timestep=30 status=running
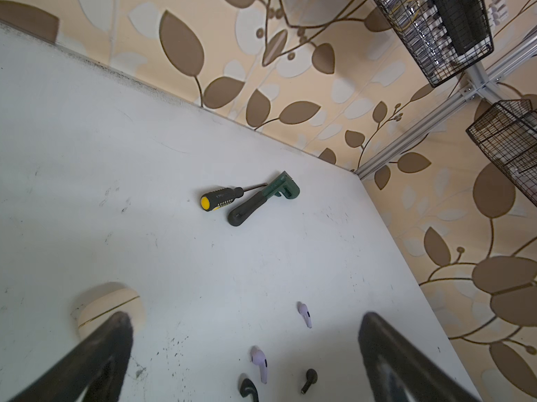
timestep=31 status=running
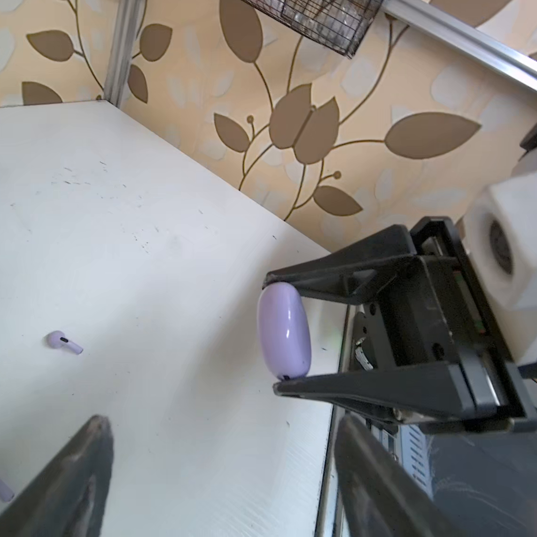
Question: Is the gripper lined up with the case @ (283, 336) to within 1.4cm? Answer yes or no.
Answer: No.

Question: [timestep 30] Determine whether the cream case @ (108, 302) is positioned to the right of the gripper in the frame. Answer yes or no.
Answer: No.

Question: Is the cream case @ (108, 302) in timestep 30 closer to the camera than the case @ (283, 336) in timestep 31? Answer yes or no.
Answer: No.

